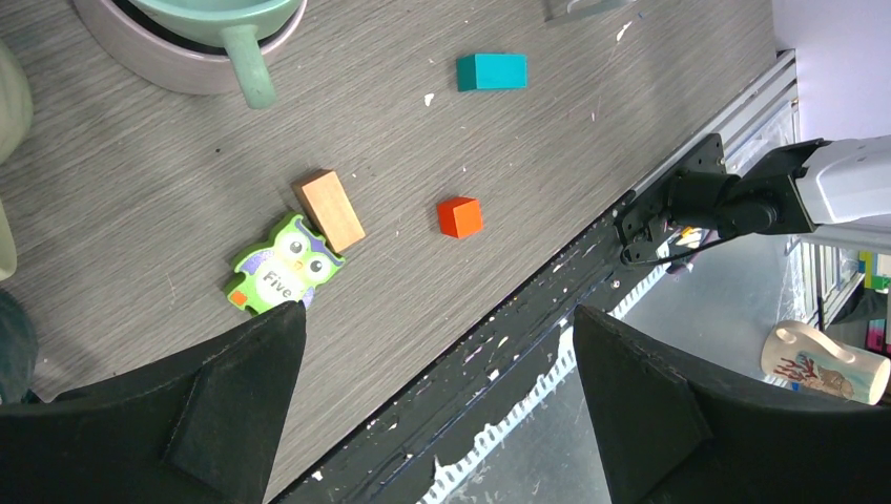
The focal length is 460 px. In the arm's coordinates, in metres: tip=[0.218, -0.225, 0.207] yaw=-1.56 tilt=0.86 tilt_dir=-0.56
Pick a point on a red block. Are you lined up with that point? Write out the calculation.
Red block: pixel (459, 216)
Spot straight below the gripper: (296, 241)
Gap right in the picture ≈ 0.123 m
Gap up in the picture ≈ 0.010 m
Picture right, in the arm's axes = (cos(yaw), sin(yaw)) = (cos(-1.56), sin(-1.56)) = (0.011, -1.000)
Picture up, in the arm's axes = (-sin(yaw), cos(yaw)) = (1.000, 0.011)
Move = gap right · picture right + gap up · picture up = 0.123 · (0.011, -1.000) + 0.010 · (1.000, 0.011) = (0.011, -0.123) m
Goal = tip + move = (0.218, -0.225) + (0.011, -0.123) = (0.229, -0.348) m
Length of the move = √(0.011² + (-0.123)²) = 0.123 m
Lined up (within 0.02 m)? 0.123 ≥ 0.02, so no
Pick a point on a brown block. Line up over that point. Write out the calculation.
Brown block: pixel (329, 208)
Spot straight below the gripper: (296, 241)
Gap right in the picture ≈ 0.020 m
Gap up in the picture ≈ 0.021 m
Picture right, in the arm's axes = (cos(yaw), sin(yaw)) = (cos(-1.56), sin(-1.56)) = (0.011, -1.000)
Picture up, in the arm's axes = (-sin(yaw), cos(yaw)) = (1.000, 0.011)
Move = gap right · picture right + gap up · picture up = 0.020 · (0.011, -1.000) + 0.021 · (1.000, 0.011) = (0.021, -0.020) m
Goal = tip + move = (0.218, -0.225) + (0.021, -0.020) = (0.239, -0.245) m
Length of the move = √(0.021² + (-0.020)²) = 0.029 m
Lined up before moving (within 0.02 m)? 0.029 ≥ 0.02, so no
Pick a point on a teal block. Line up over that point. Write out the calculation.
Teal block: pixel (491, 71)
Spot straight below the gripper: (296, 241)
Gap right in the picture ≈ 0.147 m
Gap up in the picture ≈ 0.118 m
Picture right, in the arm's axes = (cos(yaw), sin(yaw)) = (cos(-1.56), sin(-1.56)) = (0.011, -1.000)
Picture up, in the arm's axes = (-sin(yaw), cos(yaw)) = (1.000, 0.011)
Move = gap right · picture right + gap up · picture up = 0.147 · (0.011, -1.000) + 0.118 · (1.000, 0.011) = (0.120, -0.146) m
Goal = tip + move = (0.218, -0.225) + (0.120, -0.146) = (0.338, -0.371) m
Length of the move = √(0.120² + (-0.146)²) = 0.189 m
Lined up before moving (within 0.02 m)? 0.189 ≥ 0.02, so no
